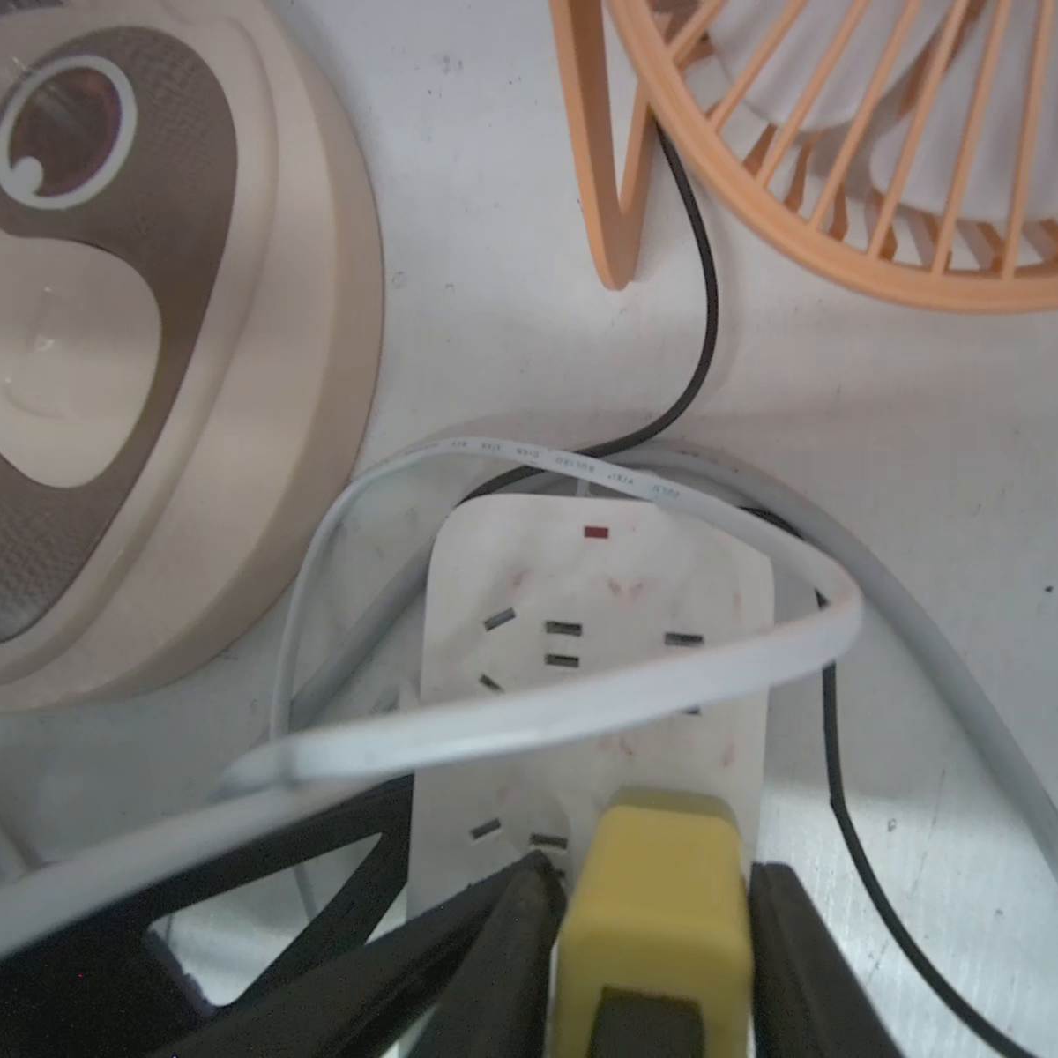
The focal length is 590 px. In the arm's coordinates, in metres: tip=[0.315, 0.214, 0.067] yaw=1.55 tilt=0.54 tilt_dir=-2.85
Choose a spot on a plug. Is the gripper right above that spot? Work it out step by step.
Plug: at (650, 917)
Where the gripper would land: (606, 882)
Gap right in the image ≈ 0.008 m
Gap up in the image ≈ 0.005 m (measured in the arm's xy plane; from this camera angle, the point appears below the landing spot)
Image right, in the arm's axes = (cos(yaw), sin(yaw)) = (cos(1.55), sin(1.55)) = (0.021, 1.000)
Image up, in the arm's axes = (-sin(yaw), cos(yaw)) = (-1.000, 0.021)
Move = gap right × image right + gap up × image up = 0.008 × (0.021, 1.000) + 0.005 × (-1.000, 0.021) = (-0.005, 0.008) m
Target = tip + move = (0.315, 0.214) + (-0.005, 0.008) = (0.310, 0.222) m
Length of the move = √((-0.005)² + 0.008²) = 0.009 m
Lined up (within 0.02 m)? 0.009 < 0.02, so yes
